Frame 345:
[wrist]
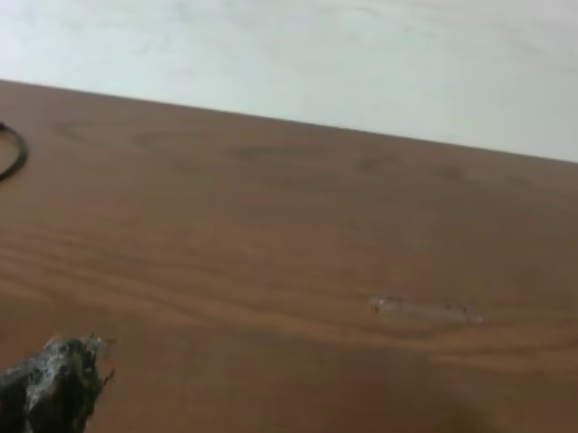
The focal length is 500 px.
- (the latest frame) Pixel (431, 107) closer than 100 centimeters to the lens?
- yes
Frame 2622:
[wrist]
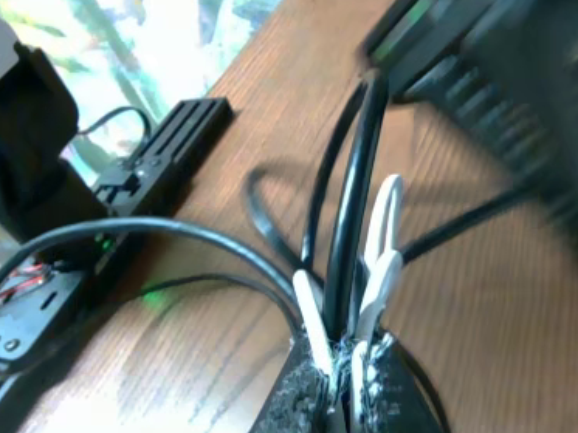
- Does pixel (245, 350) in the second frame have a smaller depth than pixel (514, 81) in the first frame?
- yes
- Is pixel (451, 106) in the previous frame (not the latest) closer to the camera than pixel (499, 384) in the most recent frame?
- no
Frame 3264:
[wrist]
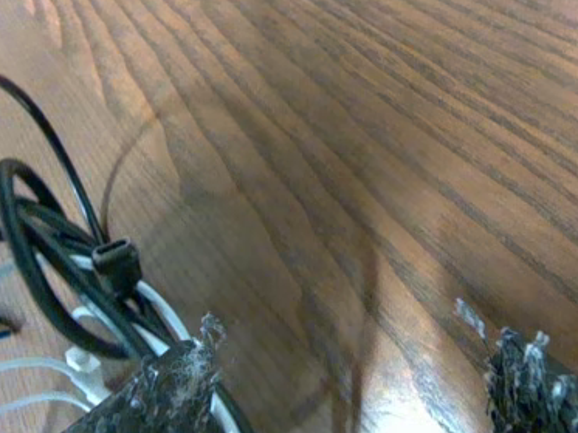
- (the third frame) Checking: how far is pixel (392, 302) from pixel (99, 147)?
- 17.4 centimeters
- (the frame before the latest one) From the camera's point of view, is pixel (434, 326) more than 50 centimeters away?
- no
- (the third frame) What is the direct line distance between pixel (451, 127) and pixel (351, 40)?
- 5.7 centimeters
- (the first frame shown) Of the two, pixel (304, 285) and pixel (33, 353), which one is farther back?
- pixel (304, 285)
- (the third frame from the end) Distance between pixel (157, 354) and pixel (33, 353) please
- 6.9 centimeters
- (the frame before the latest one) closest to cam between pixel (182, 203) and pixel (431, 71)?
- pixel (431, 71)
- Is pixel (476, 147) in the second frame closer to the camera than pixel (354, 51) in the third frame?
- yes
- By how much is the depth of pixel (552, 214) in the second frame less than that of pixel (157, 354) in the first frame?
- 16.6 centimeters
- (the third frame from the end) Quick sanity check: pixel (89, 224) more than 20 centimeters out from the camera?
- yes
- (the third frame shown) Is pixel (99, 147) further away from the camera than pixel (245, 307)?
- yes
